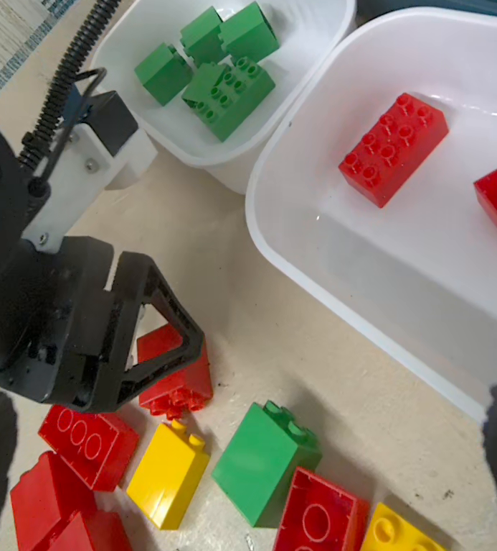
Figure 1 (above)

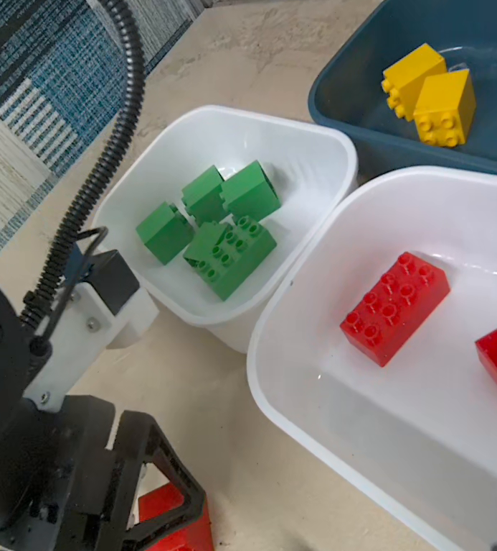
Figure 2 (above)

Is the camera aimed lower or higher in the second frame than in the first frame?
higher

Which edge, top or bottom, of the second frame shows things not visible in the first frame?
top

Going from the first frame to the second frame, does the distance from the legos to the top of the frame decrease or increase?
increase

